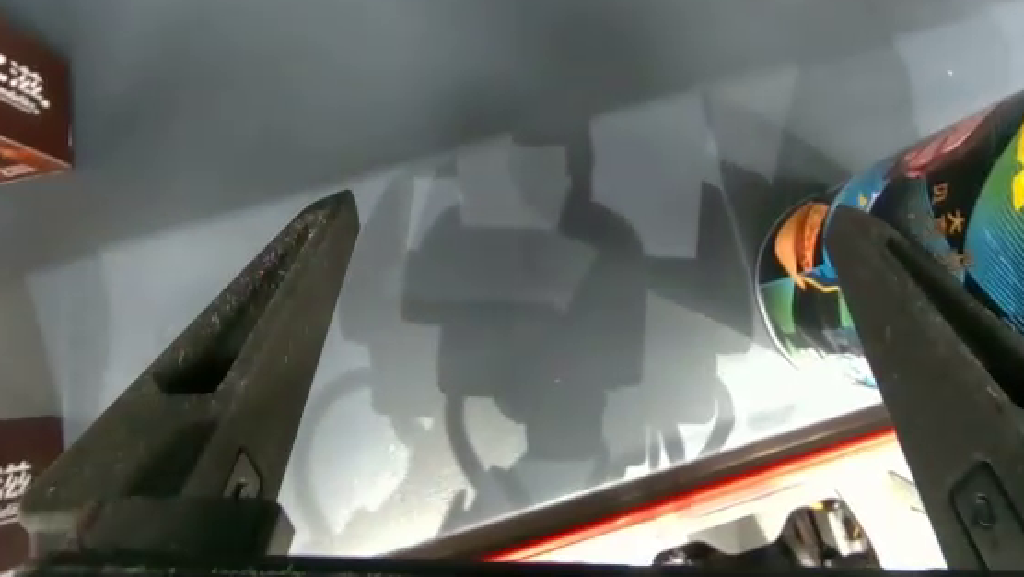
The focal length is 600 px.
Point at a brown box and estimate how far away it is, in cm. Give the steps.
Pixel: (13, 122)
Endpoints: (12, 30), (12, 179)
Size in pixels = 179 - 30 = 149 px
Real size ≈ 5.2 cm
Distance = focal length × real size / size in pixels = 600 × 5.2 / 149 = 20.9 cm
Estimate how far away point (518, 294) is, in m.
0.206
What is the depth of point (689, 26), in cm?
22.0
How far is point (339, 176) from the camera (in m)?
0.213
